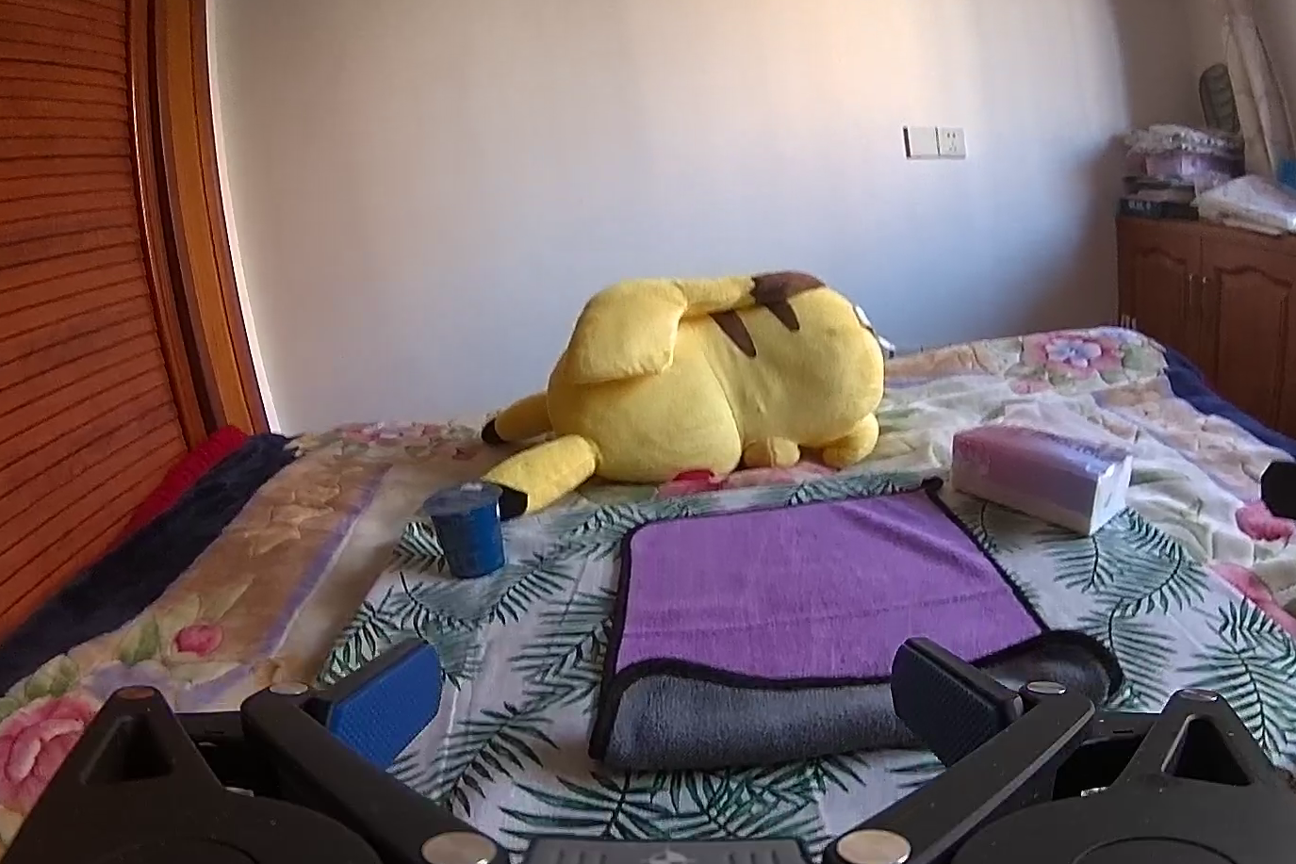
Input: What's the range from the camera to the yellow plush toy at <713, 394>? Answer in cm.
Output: 73.2
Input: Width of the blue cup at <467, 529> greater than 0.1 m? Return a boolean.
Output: false
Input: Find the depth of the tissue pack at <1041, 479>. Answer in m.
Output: 0.523
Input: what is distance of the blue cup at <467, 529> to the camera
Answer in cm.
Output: 53.9
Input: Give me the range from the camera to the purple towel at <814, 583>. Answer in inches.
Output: 19.1
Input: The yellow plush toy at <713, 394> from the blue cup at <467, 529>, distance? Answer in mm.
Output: 310
